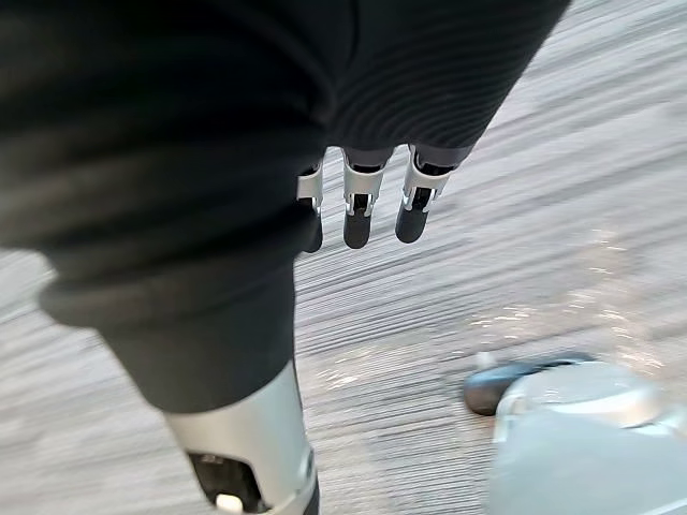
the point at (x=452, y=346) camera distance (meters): 0.522
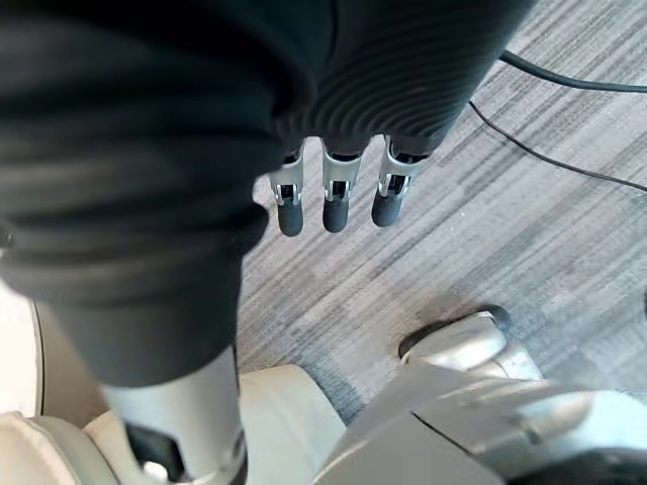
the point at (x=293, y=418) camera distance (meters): 0.428
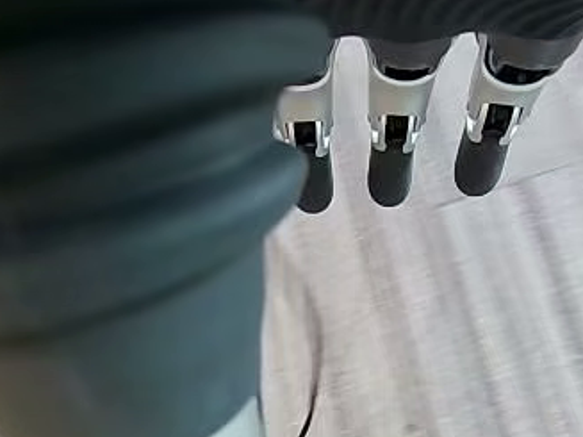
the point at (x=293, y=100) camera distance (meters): 0.131
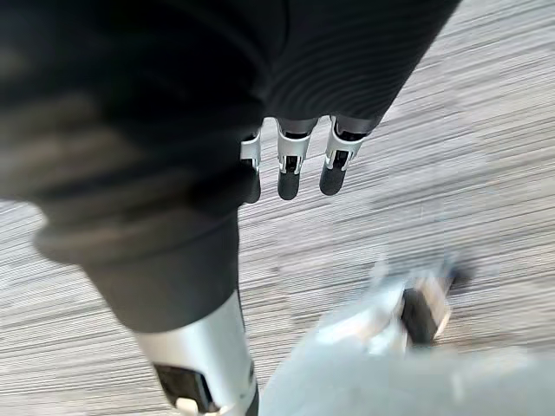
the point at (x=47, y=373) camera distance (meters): 0.716
